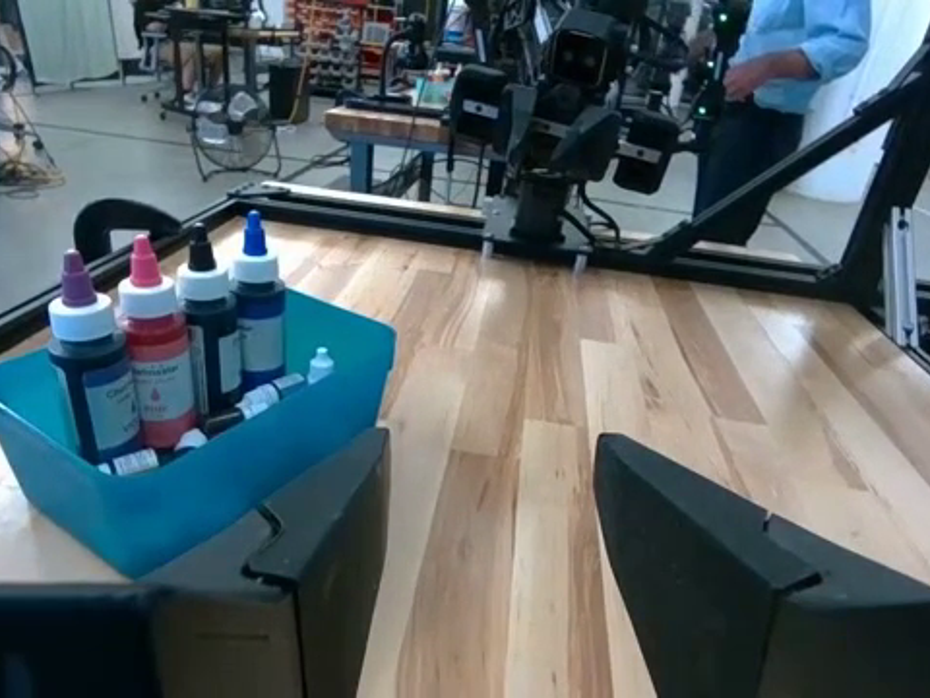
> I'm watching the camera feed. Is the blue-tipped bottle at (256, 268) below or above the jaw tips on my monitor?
Above
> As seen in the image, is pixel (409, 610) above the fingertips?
No
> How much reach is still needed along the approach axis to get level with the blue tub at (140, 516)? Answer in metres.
0.118 metres
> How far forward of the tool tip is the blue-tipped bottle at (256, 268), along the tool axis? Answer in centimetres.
27.6 centimetres
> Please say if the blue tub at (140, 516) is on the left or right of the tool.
Left
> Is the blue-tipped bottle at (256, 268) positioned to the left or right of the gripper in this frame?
Left
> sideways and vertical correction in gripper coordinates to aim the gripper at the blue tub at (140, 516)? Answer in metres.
Left 0.135 metres; down 0.092 metres
